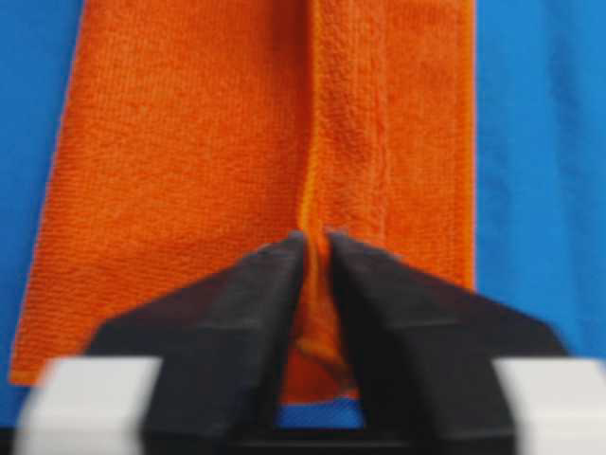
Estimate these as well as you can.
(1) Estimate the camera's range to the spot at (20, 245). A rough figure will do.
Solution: around 0.19 m
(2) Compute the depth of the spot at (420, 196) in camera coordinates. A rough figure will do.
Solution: around 0.20 m
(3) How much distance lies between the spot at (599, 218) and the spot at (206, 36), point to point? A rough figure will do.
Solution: around 0.15 m
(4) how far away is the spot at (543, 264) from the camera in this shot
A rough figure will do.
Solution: around 0.21 m
